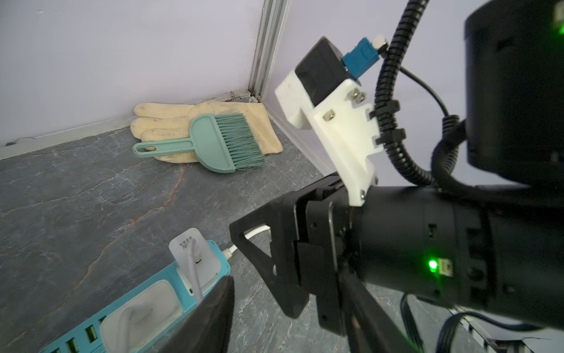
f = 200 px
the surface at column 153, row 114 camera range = 0.347 meters
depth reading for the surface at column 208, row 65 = 0.411 meters
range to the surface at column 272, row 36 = 0.407 meters
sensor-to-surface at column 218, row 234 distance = 0.283 meters
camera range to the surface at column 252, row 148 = 0.385 meters
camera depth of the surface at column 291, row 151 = 0.428 meters
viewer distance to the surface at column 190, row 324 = 0.064 meters
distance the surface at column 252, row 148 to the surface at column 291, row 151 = 0.090 meters
